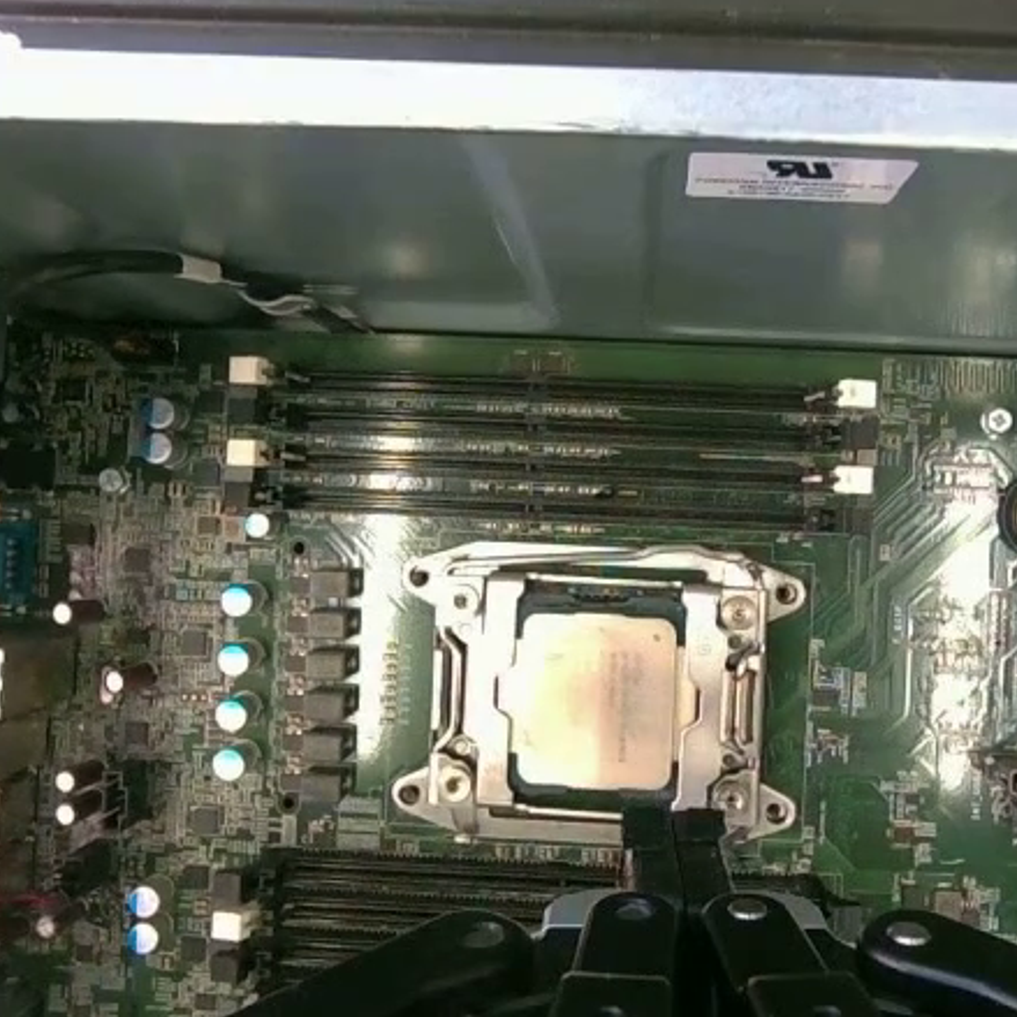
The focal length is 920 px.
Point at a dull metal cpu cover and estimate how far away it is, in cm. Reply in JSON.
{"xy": [740, 675], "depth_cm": 22.9}
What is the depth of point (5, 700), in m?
0.213
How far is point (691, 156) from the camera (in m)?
0.122
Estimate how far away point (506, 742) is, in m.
0.229
